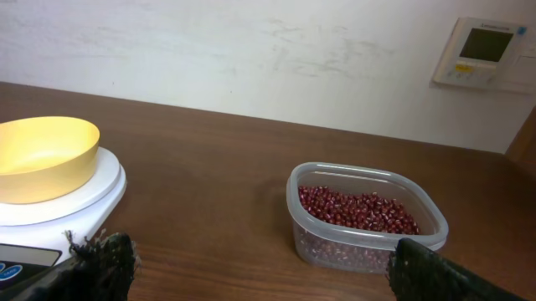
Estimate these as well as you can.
whats the distance gripper tips -> the scale @ (36, 222)
Something like 276 millimetres.
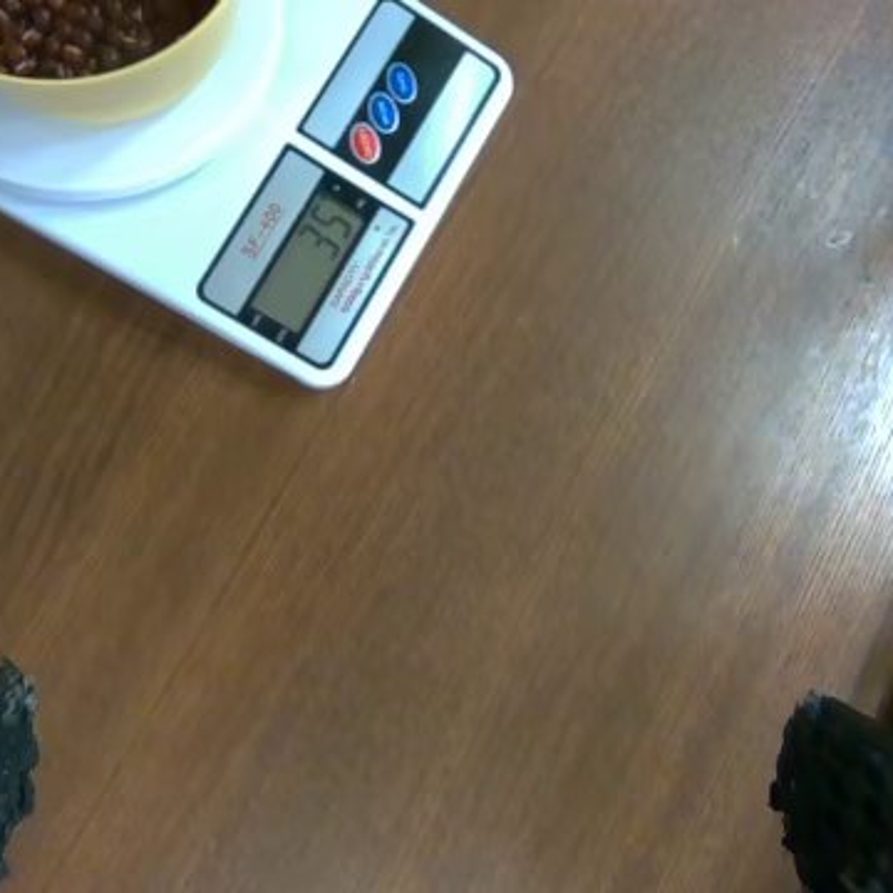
whats the distance gripper tips -> the bowl @ (112, 97)
Something like 232 millimetres.
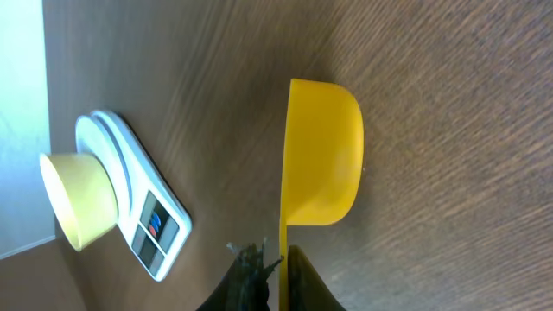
whats the distance gripper tips -> the scale @ (154, 223)
Something like 265 millimetres.
